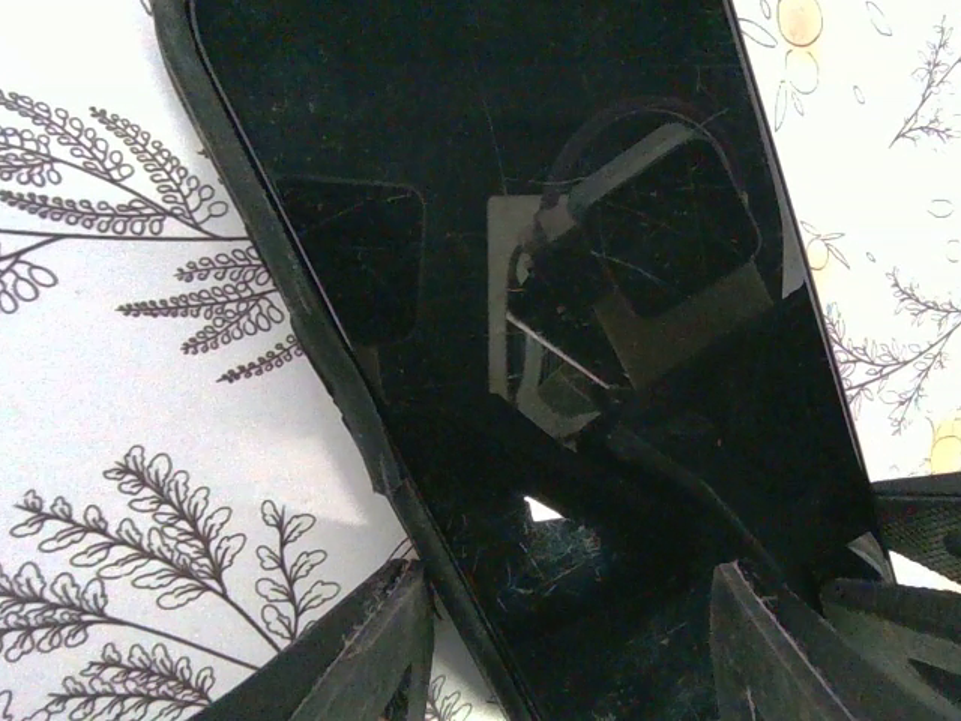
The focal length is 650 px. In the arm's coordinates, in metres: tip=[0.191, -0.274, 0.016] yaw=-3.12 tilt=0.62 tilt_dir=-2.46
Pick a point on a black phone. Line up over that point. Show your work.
Black phone: pixel (494, 158)
Going straight down, the gripper lands at: (570, 591)
Gap right in the picture ≈ -0.012 m
Gap up in the picture ≈ 0.061 m
Picture right, in the arm's axes = (cos(yaw), sin(yaw)) = (cos(-3.12), sin(-3.12)) = (-1.000, -0.022)
Picture up, in the arm's axes = (-sin(yaw), cos(yaw)) = (0.022, -1.000)
Move = gap right × picture right + gap up × picture up = -0.012 × (-1.000, -0.022) + 0.061 × (0.022, -1.000) = (0.013, -0.061) m
Goal = tip + move = (0.191, -0.274) + (0.013, -0.061) = (0.204, -0.335) m
Length of the move = √(0.013² + (-0.061)²) = 0.062 m
Lined up already (within 0.02 m)? 0.062 ≥ 0.02, so no
